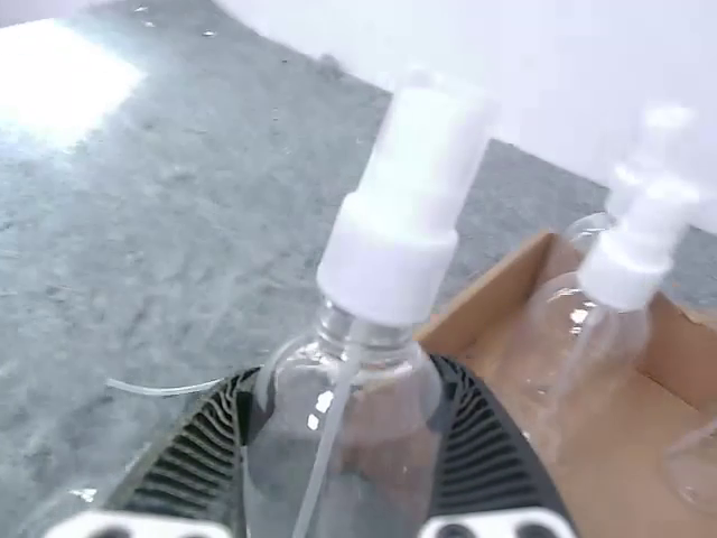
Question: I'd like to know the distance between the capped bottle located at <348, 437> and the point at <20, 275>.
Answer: Around 25.3 cm.

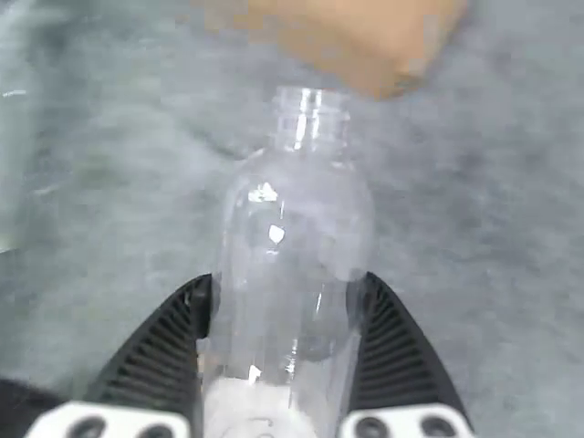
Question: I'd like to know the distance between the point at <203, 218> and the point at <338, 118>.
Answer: Around 9.5 cm.

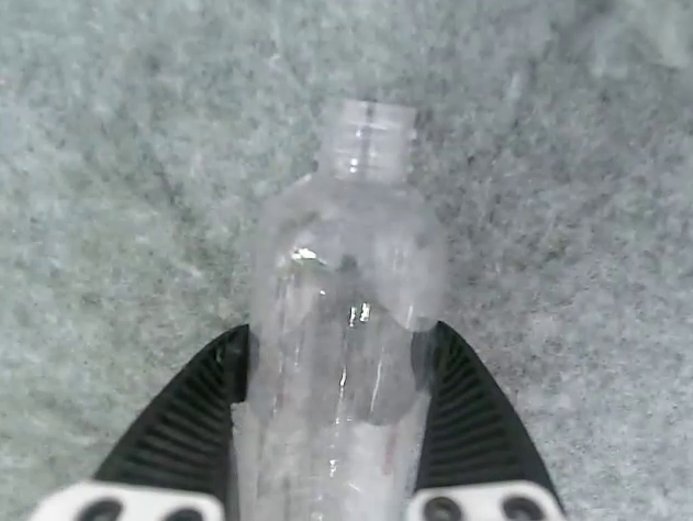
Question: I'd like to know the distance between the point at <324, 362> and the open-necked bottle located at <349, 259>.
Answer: Around 2.6 cm.

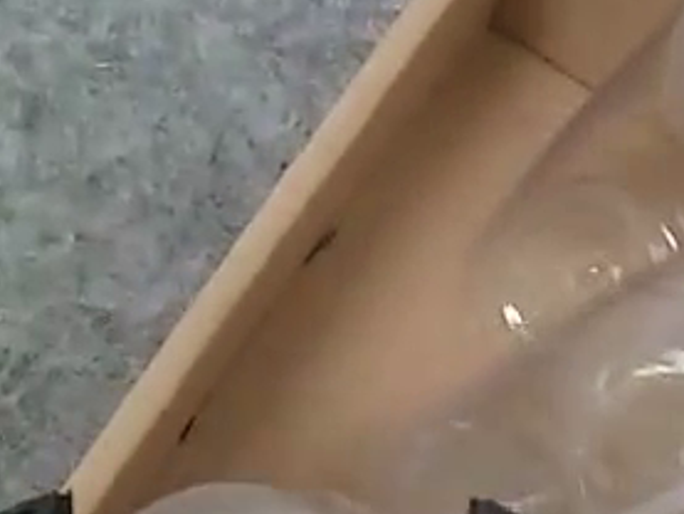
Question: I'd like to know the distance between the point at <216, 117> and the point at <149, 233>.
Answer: Around 2.9 cm.

